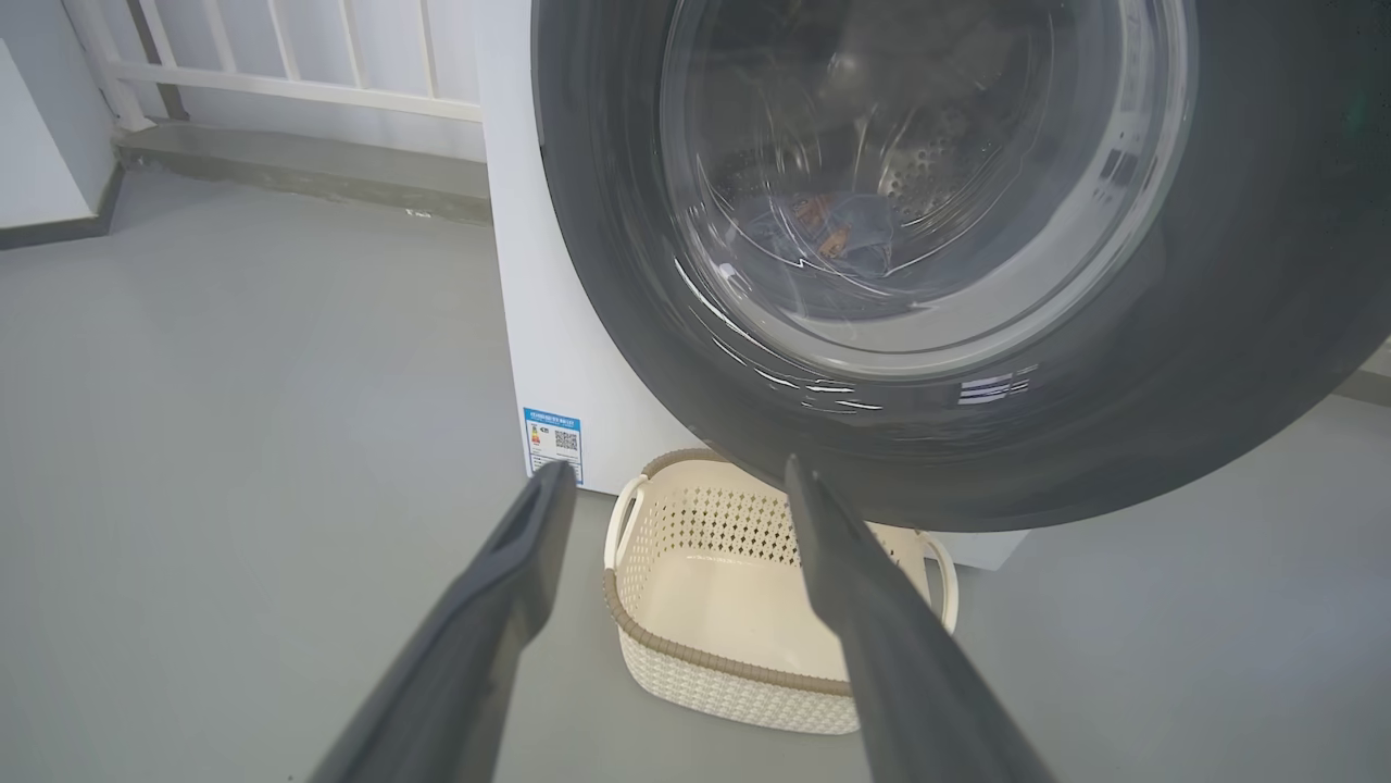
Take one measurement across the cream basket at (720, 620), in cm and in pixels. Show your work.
Real size ≈ 23.7 cm
Edges: (666, 456), (755, 723)
Size in the image = sqrt((755 - 666)^2 + (723 - 456)^2) = 281 px
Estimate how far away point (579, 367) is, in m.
0.518
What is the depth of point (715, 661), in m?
0.360
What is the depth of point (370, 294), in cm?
87.6
